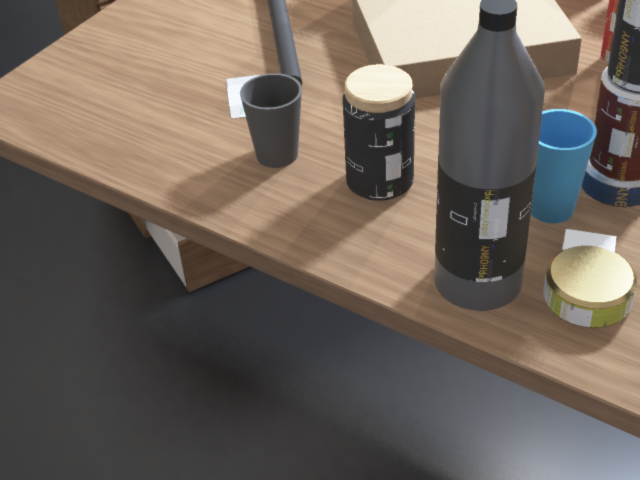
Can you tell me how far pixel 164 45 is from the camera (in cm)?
138.9

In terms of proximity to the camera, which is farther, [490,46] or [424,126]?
[424,126]

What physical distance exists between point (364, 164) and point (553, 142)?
0.654 ft

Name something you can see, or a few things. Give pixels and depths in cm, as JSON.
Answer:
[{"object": "jar", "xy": [379, 132], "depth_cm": 106.1}]

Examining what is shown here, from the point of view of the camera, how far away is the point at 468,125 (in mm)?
861

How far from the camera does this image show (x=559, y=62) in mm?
1273

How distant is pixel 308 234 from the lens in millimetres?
1098

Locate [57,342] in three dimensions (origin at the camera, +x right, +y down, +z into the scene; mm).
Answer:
(-548, 214, 2150)

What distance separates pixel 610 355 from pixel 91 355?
1385 millimetres

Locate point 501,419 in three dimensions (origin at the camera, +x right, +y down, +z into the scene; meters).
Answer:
(0.343, 0.339, 1.948)

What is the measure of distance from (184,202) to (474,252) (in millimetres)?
356

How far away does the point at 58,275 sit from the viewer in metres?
2.30

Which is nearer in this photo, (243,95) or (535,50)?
(243,95)

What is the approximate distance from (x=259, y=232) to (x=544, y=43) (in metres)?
0.43

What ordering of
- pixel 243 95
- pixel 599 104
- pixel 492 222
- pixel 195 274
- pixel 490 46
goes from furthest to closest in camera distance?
pixel 195 274 > pixel 243 95 > pixel 599 104 > pixel 492 222 > pixel 490 46

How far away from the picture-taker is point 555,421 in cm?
193.8

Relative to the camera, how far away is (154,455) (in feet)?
6.33

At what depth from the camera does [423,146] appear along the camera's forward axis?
47.18 inches
